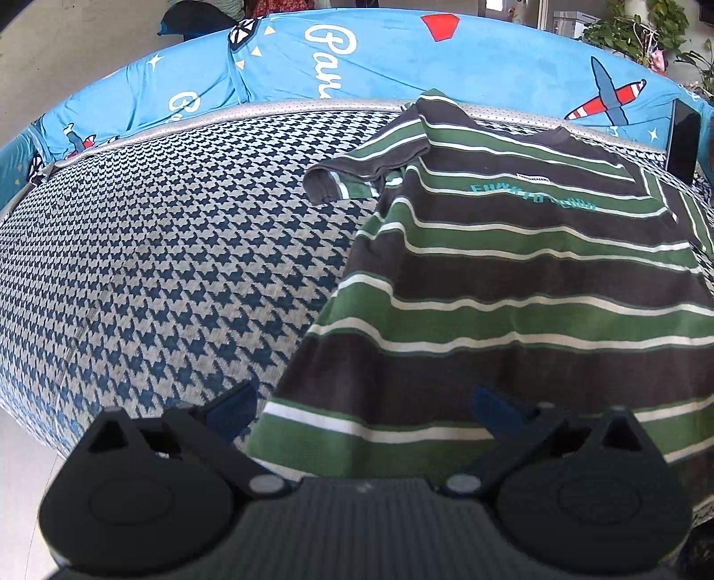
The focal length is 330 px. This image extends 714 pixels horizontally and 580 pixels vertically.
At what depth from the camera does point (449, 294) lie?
0.212m

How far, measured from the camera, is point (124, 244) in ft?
0.956

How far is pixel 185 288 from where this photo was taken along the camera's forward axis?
0.237 metres

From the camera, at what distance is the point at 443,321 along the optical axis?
0.198m

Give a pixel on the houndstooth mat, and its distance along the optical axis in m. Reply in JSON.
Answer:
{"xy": [169, 267], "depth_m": 0.257}

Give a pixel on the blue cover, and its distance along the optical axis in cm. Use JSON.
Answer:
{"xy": [401, 58], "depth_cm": 40.4}

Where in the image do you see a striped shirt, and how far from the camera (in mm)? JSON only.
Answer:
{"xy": [512, 277], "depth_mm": 218}

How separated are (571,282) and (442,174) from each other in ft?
0.552

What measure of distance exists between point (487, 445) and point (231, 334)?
0.167m

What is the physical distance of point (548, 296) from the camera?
0.655 feet

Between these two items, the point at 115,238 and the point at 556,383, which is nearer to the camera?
the point at 556,383

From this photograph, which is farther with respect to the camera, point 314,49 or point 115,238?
point 314,49

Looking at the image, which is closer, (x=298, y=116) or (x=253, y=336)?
(x=253, y=336)

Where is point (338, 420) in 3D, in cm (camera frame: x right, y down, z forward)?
(-1.3, 5.5, 15.6)

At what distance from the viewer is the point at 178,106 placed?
18.60 inches

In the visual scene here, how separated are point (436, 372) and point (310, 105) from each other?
452mm

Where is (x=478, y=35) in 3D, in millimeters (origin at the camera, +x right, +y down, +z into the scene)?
(175, -419, 362)

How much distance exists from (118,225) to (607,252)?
519 millimetres

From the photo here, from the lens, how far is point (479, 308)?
20.1 cm

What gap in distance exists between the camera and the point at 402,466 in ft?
0.481
